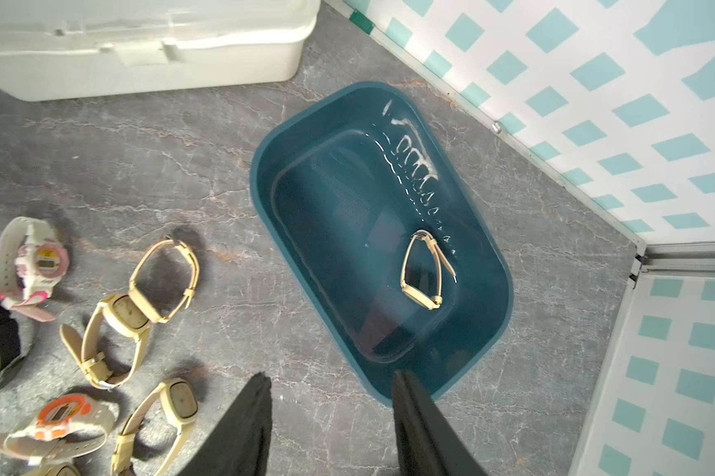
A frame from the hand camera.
Which way should the storage box at column 47, row 50 slide to get closer to the centre of the photo, left or right? Answer: Right
If we cropped this photo down to only its right half, would the part of the storage box at column 47, row 50 still be in it? Answer: No
